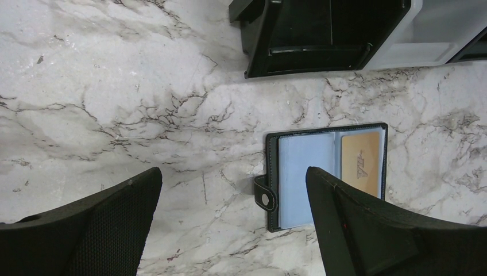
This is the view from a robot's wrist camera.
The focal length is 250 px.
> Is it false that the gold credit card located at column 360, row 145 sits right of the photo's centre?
no
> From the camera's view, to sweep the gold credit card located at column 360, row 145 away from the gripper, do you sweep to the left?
no
